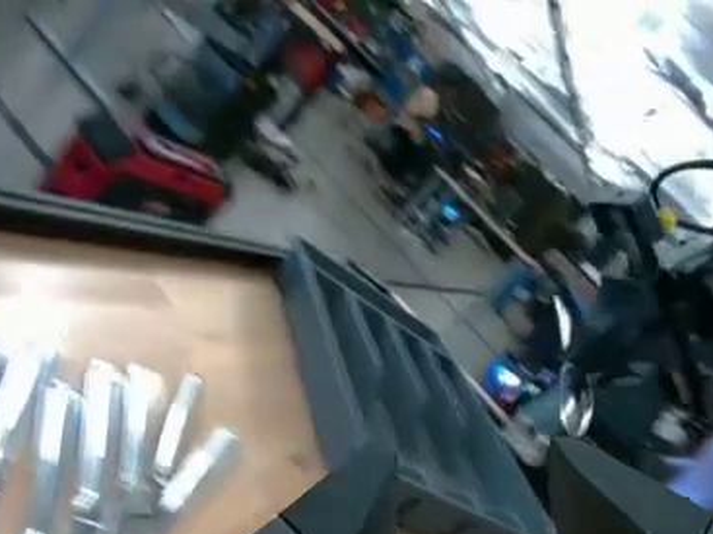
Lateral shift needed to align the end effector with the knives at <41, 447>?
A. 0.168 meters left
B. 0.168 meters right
A
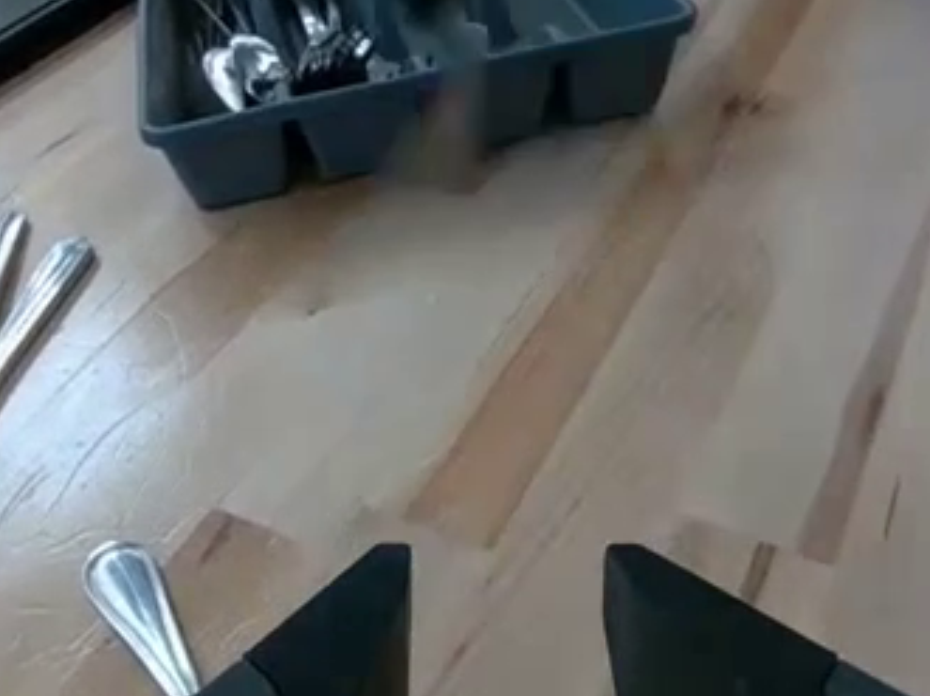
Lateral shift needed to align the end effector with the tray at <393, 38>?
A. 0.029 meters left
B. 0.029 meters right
A
